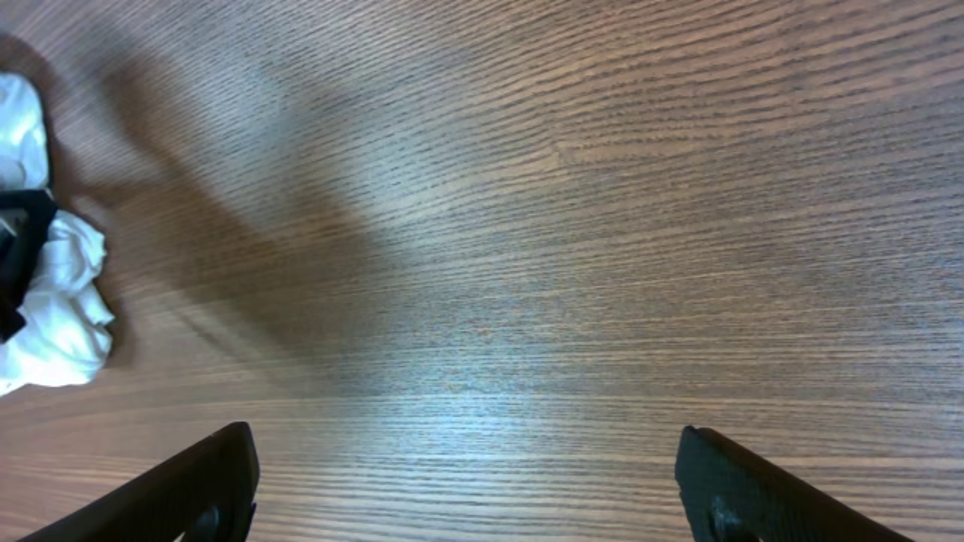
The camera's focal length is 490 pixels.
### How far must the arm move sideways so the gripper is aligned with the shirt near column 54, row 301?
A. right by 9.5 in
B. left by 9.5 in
B

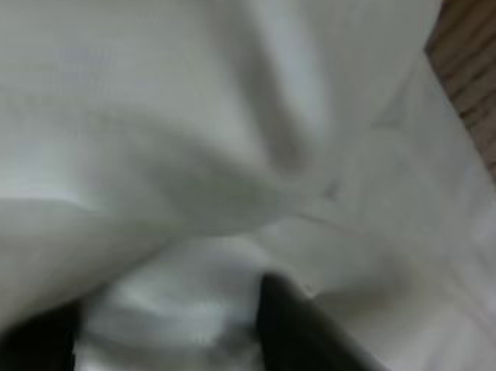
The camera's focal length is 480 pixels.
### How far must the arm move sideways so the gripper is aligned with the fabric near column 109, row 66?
left by 0.4 in

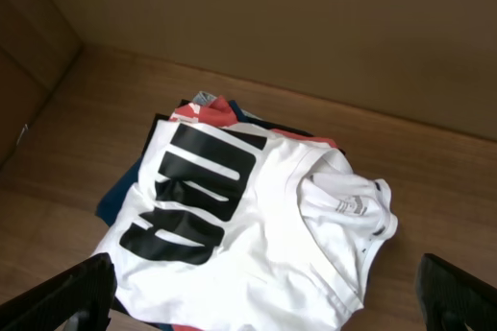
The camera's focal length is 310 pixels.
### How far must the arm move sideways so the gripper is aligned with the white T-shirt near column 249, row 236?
left by 0.6 in

